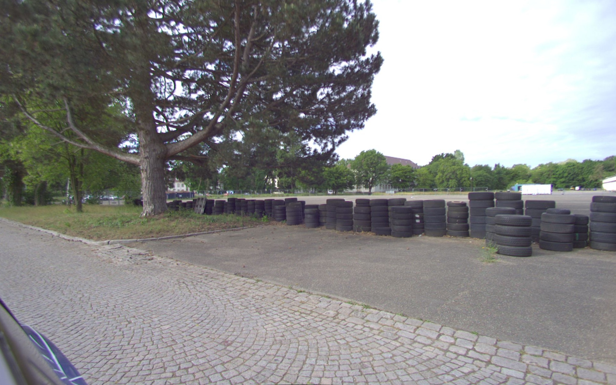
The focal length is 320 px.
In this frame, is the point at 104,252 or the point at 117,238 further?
the point at 117,238

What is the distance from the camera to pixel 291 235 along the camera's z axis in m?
10.9

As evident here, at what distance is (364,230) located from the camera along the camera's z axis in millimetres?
11279

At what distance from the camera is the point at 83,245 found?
1012 centimetres

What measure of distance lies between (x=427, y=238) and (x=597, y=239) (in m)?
3.87

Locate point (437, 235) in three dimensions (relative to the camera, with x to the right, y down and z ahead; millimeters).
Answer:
(4057, 1302, 9650)

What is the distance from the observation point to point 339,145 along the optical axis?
15035mm

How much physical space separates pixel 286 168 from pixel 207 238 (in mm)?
6642

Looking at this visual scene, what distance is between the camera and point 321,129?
46.0 feet

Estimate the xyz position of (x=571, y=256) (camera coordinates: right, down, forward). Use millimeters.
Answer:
(5345, 1267, 6375)

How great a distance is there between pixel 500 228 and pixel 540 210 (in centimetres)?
169

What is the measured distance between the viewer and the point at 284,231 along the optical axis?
12178mm

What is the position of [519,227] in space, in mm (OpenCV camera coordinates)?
(4424, 712, 6535)

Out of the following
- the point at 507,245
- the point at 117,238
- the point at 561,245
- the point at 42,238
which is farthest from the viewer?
the point at 42,238

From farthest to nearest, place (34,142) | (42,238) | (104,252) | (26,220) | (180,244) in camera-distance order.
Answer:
(34,142), (26,220), (42,238), (180,244), (104,252)

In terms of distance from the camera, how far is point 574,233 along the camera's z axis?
705 cm

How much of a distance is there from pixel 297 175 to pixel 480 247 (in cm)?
975

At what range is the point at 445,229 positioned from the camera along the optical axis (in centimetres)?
971

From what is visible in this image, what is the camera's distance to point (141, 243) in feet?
32.7

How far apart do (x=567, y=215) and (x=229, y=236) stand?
30.8 feet

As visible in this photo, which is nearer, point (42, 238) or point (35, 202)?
point (42, 238)

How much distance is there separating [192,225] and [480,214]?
990 cm

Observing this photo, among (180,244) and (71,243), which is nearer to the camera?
(180,244)
